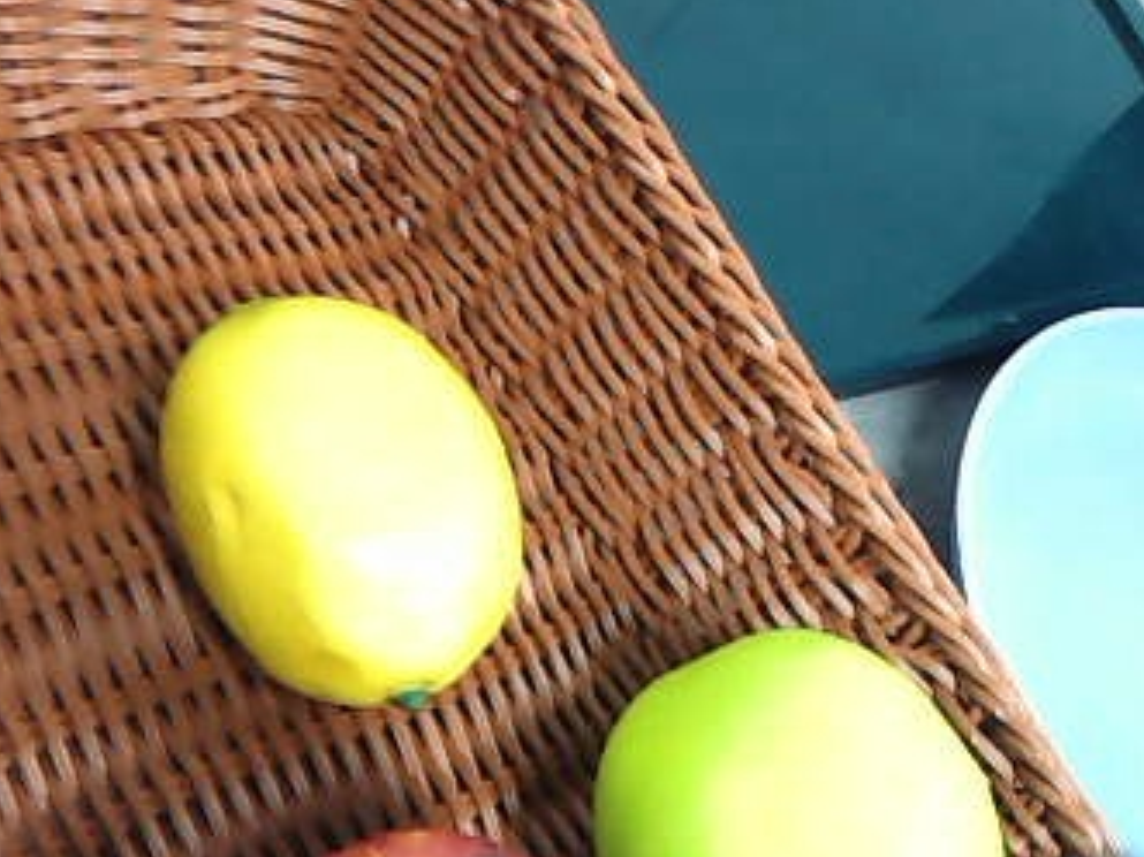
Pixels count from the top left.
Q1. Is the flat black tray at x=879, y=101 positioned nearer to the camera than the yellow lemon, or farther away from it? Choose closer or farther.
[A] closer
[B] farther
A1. B

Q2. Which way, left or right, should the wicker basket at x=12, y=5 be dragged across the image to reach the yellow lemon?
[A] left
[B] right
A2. B

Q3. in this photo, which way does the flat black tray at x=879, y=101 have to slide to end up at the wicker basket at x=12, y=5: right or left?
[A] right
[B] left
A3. B

